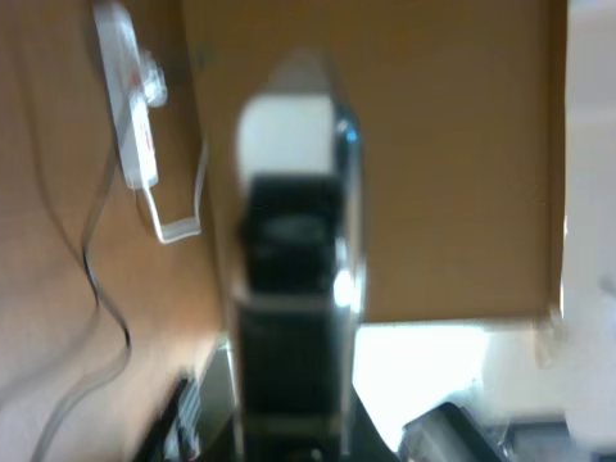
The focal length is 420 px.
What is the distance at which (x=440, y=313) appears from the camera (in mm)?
965

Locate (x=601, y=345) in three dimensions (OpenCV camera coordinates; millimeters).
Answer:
(1962, 768, 2747)

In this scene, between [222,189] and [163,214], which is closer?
[163,214]

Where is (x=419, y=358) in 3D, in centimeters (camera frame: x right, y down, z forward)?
(74.2, 85.4, 277.5)

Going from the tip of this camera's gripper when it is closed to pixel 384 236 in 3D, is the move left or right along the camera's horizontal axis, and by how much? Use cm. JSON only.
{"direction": "right", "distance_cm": 17.0}

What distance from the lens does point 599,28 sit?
1.96 m

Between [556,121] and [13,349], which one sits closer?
[13,349]

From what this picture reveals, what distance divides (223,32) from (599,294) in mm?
2827

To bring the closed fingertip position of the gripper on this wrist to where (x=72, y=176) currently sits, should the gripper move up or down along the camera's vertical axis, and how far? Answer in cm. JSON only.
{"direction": "up", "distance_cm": 9.0}

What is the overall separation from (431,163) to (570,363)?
266.1 cm

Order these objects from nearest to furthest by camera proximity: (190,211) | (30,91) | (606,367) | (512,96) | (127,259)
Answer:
(30,91) < (127,259) < (190,211) < (512,96) < (606,367)

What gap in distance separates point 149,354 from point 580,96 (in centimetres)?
242.4

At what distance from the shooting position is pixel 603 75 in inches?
81.62

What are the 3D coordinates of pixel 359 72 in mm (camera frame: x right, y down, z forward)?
(107, -326, 856)

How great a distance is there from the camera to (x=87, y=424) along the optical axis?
1.348 feet

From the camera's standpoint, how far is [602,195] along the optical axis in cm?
242.4

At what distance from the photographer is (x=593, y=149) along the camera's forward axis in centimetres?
234.6

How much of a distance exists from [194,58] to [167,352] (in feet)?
1.99

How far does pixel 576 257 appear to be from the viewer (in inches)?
100.60

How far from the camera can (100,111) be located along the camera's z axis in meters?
0.49

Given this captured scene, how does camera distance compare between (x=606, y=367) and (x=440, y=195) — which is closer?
(x=440, y=195)

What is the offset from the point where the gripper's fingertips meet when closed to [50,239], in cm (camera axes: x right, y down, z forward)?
(-23.5, -2.6, 28.5)

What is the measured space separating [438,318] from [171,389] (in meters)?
0.61

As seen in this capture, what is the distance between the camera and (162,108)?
69.9 cm

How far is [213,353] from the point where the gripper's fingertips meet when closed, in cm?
82.7

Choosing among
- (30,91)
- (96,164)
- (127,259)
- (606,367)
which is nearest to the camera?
(30,91)

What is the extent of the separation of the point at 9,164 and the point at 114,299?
7.95 inches
